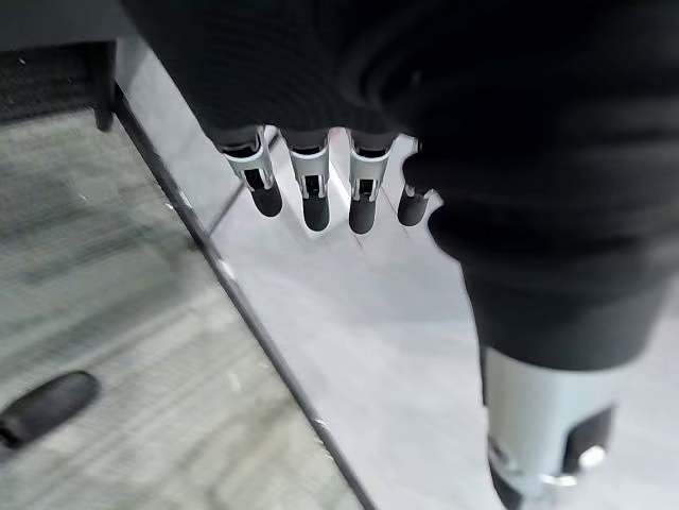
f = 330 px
(1) Estimate how far the surface at (366, 342) lies from the surface at (41, 153) in the physical scene.
A) 23.4 inches
B) 15.7 inches
Solution: A
(2) What's the distance to the surface at (195, 381) from the camera position?
A) 10.8 inches
B) 23.1 inches
C) 49.3 inches
Solution: B
(3) Is the surface at (321, 266) more than 40 inches from where the picture was taken?
A) No
B) Yes
Solution: A
(4) So how much further back is the surface at (139, 240) than the surface at (355, 369), then?
A) 2.4 inches
B) 10.5 inches
C) 3.9 inches
D) 6.4 inches
Solution: C
